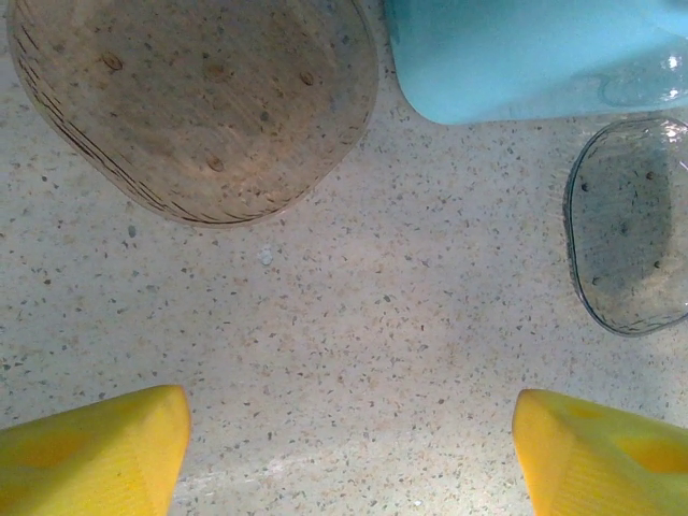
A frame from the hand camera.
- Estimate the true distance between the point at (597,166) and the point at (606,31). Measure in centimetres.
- 18.7 cm.
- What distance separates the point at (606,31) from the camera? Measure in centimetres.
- 12.5 cm.
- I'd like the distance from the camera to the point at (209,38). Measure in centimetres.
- 20.2 cm.
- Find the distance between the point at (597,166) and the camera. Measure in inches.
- 11.2 in.
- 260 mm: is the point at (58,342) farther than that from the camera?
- Nope.
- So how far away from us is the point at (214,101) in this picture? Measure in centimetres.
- 20.4 cm.
